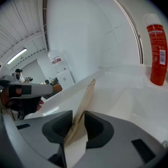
* **farthest of point column 107, row 96 and point column 73, row 90:** point column 73, row 90
* **depth of point column 110, row 73:** 0.289 m
* **point column 37, row 59 distance to camera:** 2.134 m
